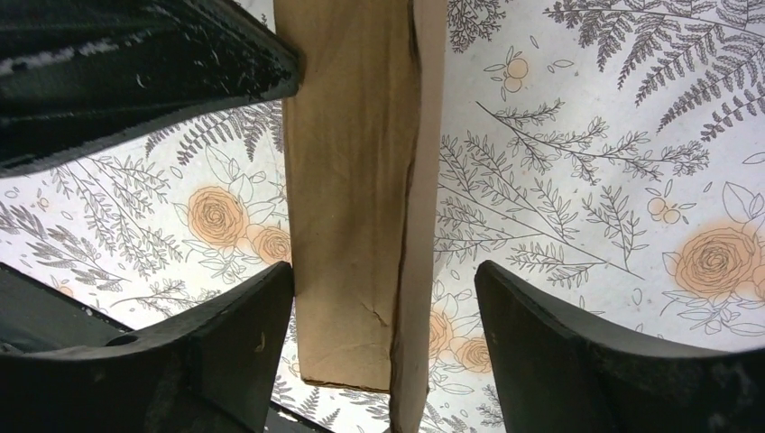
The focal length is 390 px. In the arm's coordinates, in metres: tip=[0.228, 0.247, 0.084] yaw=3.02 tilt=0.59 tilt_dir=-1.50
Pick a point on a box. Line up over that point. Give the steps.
Box: at (347, 207)
Spot straight below the gripper: (384, 268)
Gap right in the picture ≈ -0.009 m
Gap up in the picture ≈ 0.027 m
Picture right, in the arm's axes = (cos(yaw), sin(yaw)) = (cos(3.02), sin(3.02)) = (-0.993, 0.121)
Picture up, in the arm's axes = (-sin(yaw), cos(yaw)) = (-0.121, -0.993)
Move = gap right × picture right + gap up × picture up = -0.009 × (-0.993, 0.121) + 0.027 × (-0.121, -0.993) = (0.006, -0.028) m
New position = tip + move = (0.228, 0.247) + (0.006, -0.028) = (0.234, 0.219) m
Distance to move = √(0.006² + (-0.028)²) = 0.029 m
Lined up to begin with (within 0.02 m)? 0.029 ≥ 0.02, so no
